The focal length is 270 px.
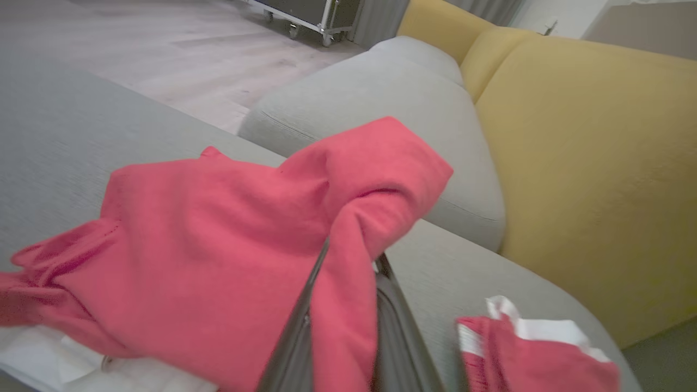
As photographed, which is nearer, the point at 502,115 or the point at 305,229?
the point at 305,229

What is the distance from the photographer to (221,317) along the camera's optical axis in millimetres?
96

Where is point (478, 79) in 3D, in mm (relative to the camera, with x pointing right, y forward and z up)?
(663, 1348, 706)

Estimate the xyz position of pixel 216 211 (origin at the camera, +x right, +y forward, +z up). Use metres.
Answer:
(-0.058, 0.117, 0.003)

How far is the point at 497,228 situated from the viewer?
50.1cm

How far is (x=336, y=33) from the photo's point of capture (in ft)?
8.546

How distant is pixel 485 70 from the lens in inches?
51.93

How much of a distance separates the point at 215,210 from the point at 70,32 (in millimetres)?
1819

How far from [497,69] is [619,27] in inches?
17.99

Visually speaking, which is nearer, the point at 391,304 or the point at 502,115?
the point at 391,304

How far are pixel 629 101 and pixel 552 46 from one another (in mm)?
589

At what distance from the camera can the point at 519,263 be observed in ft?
1.633

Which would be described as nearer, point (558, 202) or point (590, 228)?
point (590, 228)

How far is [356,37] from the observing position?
309.5 cm

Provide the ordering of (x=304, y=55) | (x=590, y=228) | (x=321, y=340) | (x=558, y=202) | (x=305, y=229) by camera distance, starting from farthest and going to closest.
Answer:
(x=304, y=55), (x=558, y=202), (x=590, y=228), (x=305, y=229), (x=321, y=340)

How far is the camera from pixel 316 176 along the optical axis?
0.114 m

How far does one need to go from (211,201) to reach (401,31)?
2753 mm

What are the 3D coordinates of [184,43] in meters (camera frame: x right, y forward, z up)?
(-0.913, 1.451, 0.967)

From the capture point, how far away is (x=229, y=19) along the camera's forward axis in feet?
6.916

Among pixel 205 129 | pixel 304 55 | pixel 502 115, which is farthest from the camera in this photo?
pixel 304 55

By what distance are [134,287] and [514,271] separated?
1.293ft

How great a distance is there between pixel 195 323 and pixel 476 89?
158.3 cm

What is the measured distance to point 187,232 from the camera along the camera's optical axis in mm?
114
